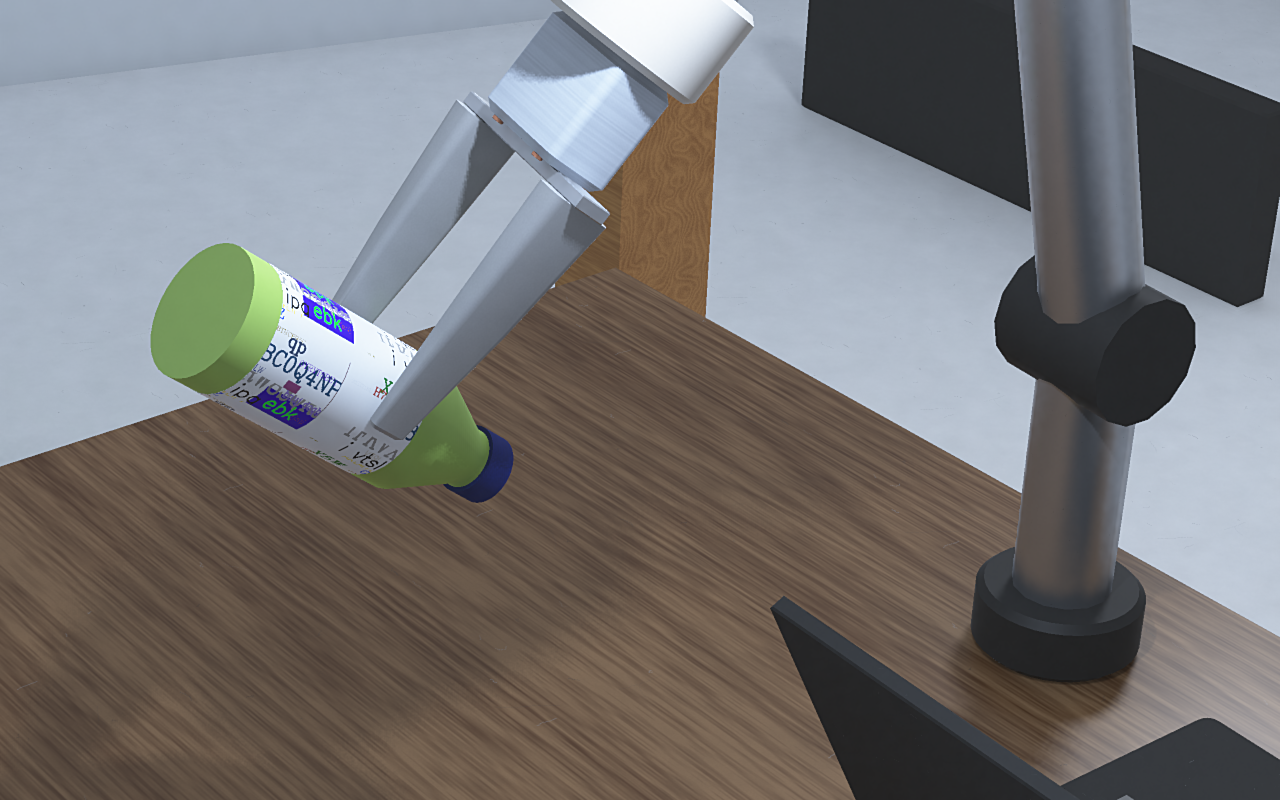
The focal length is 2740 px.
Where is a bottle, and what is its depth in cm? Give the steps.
Location: (313, 375)
Edge pixels: (301, 446), (371, 324)
Size in the image = √((371 - 301)² + (446 - 324)²) = 141 px
Actual size ≈ 5.5 cm
Depth = focal length × actual size / size in the image = 2740 × 5.5 / 141 = 106.9 cm
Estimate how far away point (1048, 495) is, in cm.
138.1
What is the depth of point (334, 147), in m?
4.146
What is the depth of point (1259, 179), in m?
3.686
